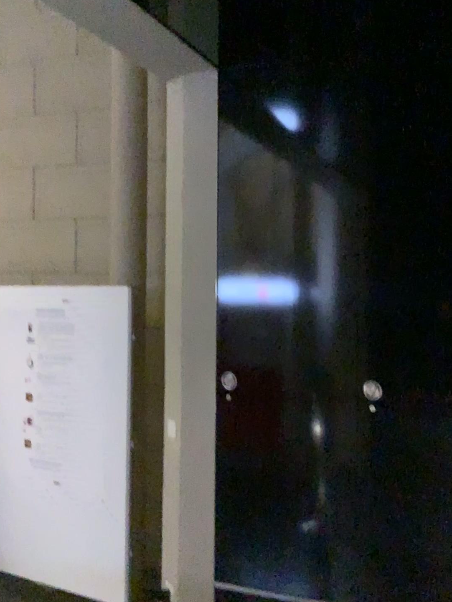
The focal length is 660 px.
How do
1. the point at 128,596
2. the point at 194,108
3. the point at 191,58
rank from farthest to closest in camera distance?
the point at 128,596 → the point at 194,108 → the point at 191,58

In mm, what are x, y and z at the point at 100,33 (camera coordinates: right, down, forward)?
(-515, -1101, 2705)

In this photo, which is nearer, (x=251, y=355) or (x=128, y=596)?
(x=251, y=355)

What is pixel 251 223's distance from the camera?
10.4ft

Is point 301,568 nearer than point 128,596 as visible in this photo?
Yes

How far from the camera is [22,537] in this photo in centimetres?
425

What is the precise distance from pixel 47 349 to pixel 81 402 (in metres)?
0.43

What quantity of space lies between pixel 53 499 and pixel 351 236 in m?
2.47

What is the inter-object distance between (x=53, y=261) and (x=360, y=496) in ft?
9.73

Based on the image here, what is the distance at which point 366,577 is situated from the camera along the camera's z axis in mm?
2969

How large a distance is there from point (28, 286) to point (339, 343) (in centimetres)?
230

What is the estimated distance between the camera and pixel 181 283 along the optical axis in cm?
340

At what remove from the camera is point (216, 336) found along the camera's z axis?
3250 mm

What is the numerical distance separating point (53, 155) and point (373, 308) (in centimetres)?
303

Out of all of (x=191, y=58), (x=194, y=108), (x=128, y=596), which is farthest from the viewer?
(x=128, y=596)

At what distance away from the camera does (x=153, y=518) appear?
14.3 feet

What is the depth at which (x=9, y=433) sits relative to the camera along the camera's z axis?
4.32 metres

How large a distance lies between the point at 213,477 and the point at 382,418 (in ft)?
2.95

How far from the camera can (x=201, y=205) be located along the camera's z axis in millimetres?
3294

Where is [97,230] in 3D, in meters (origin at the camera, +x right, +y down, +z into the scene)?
(-0.93, -0.51, 4.79)

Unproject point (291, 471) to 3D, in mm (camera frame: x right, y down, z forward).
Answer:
(304, 788, 3092)

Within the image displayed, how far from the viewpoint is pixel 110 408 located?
3869mm
